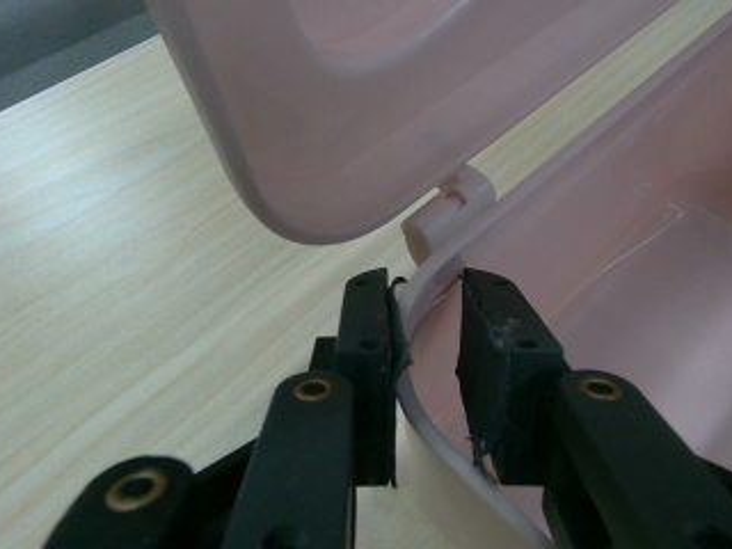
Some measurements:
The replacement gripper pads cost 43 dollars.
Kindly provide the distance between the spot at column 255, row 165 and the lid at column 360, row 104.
1.8 centimeters

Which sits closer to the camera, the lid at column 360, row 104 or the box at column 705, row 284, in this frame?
the lid

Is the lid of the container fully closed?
No, the lid is open.

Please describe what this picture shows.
A black two-fingered gripper has its fingers on either side of the wall of an open pale pink plastic box on a light wood-grain surface.

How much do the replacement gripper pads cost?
The replacement gripper pads cost 43 dollars.

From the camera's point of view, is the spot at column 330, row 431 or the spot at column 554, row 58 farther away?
the spot at column 554, row 58

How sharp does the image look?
Slightly soft and blurry.

